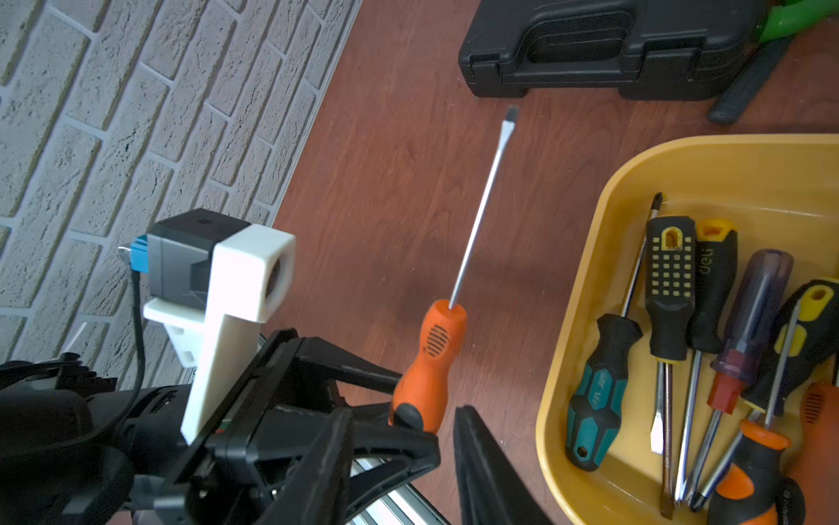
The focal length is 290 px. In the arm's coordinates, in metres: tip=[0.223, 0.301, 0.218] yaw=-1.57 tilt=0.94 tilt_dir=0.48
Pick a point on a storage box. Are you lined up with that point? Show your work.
Storage box: pixel (732, 179)
Going straight down, the gripper lands at: (531, 390)
Offset right in the image ≈ 0.155 m
Offset up in the image ≈ 0.135 m
Image right, in the arm's axes = (cos(yaw), sin(yaw)) = (cos(-1.57), sin(-1.57)) = (0.001, -1.000)
Image up, in the arm's axes = (-sin(yaw), cos(yaw)) = (1.000, 0.001)
Move = offset right · image right + offset up · image up = 0.155 · (0.001, -1.000) + 0.135 · (1.000, 0.001) = (0.135, -0.155) m
Target = tip + move = (0.223, 0.301) + (0.135, -0.155) = (0.358, 0.146) m
Distance to move = √(0.135² + (-0.155)²) = 0.206 m
Lined up (within 0.02 m)? 0.206 ≥ 0.02, so no
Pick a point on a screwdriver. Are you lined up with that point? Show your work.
Screwdriver: pixel (595, 401)
Going straight down, the gripper lands at: (531, 390)
Offset right in the image ≈ 0.049 m
Offset up in the image ≈ -0.004 m
Image right, in the arm's axes = (cos(yaw), sin(yaw)) = (cos(-1.57), sin(-1.57)) = (0.001, -1.000)
Image up, in the arm's axes = (-sin(yaw), cos(yaw)) = (1.000, 0.001)
Move = offset right · image right + offset up · image up = 0.049 · (0.001, -1.000) + (-0.004) · (1.000, 0.001) = (-0.004, -0.049) m
Target = tip + move = (0.223, 0.301) + (-0.004, -0.049) = (0.219, 0.252) m
Distance to move = √((-0.004)² + (-0.049)²) = 0.049 m
Lined up (within 0.02 m)? 0.049 ≥ 0.02, so no
